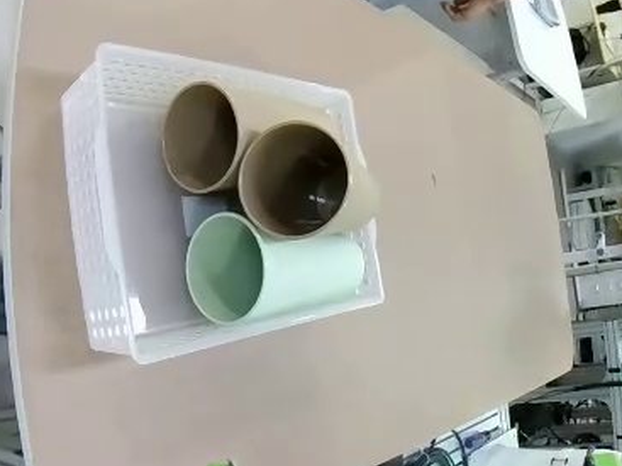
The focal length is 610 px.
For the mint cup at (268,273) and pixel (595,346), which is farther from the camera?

Pixel (595,346)

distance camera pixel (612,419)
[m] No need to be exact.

Around 2.62 m

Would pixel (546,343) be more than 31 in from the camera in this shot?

Yes

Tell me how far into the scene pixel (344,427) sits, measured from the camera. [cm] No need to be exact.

Around 62 cm

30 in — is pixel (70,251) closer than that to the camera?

Yes

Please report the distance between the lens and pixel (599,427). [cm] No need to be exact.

Around 271 cm

